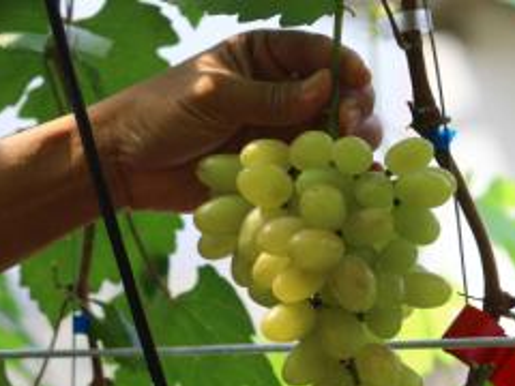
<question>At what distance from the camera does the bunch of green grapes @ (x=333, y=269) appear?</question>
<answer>120 cm.</answer>
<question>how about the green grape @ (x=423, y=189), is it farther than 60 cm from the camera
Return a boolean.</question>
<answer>True</answer>
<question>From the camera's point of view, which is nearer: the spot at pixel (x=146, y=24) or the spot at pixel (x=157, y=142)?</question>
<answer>The spot at pixel (x=157, y=142).</answer>
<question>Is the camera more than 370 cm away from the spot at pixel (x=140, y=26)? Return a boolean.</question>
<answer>False</answer>
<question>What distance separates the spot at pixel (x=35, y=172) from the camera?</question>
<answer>141 cm.</answer>
